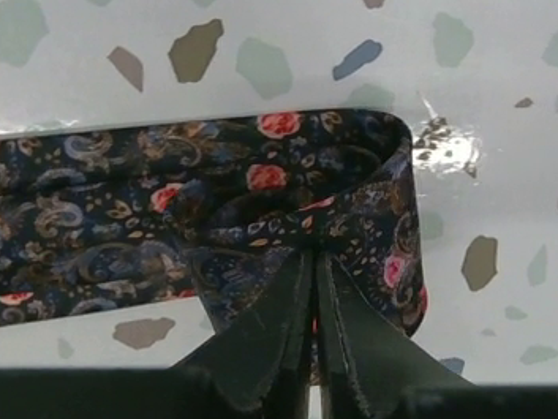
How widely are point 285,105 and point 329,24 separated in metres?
0.026

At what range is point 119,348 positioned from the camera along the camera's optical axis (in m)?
0.217

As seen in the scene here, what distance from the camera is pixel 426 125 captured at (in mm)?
186

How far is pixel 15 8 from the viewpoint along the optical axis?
0.172m

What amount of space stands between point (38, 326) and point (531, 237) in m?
0.167

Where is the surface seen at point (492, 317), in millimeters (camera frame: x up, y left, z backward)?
(-38, -75, -214)

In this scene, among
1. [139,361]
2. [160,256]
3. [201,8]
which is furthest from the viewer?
[139,361]

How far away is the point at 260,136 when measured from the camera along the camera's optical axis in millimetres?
182

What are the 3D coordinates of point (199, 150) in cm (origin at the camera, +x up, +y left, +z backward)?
(1.7, 2.3, -18.4)

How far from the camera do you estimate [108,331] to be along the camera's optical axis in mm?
214

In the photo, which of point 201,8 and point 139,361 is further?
point 139,361

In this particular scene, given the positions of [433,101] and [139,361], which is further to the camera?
[139,361]

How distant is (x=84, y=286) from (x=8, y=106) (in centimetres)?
5.8

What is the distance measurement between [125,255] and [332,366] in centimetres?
12.2

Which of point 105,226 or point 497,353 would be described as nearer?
point 105,226

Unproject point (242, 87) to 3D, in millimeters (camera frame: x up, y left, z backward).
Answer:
(35, 10, -181)

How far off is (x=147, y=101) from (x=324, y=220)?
0.070 metres

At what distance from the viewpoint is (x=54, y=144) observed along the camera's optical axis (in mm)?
183

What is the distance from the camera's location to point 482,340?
0.714ft

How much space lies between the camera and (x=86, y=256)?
0.190 m

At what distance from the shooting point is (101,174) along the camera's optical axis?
0.611 ft

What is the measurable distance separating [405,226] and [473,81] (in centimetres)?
5.4

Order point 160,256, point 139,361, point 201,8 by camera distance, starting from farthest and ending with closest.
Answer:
point 139,361 → point 160,256 → point 201,8
